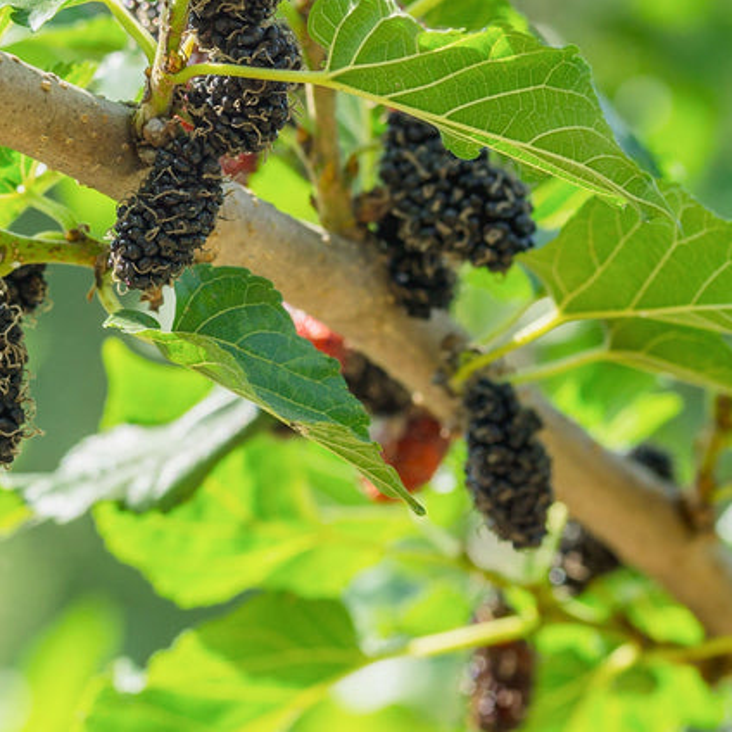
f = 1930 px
Of point [425, 358] and the large green leaf seen at [479, 88], the camera is farther from point [425, 358].
From where the picture was taken, the cluster of mulberries seen at [225, 99] is about 26.0 cm away.
In camera coordinates, point [237, 12] has a depth of 25.7 cm.
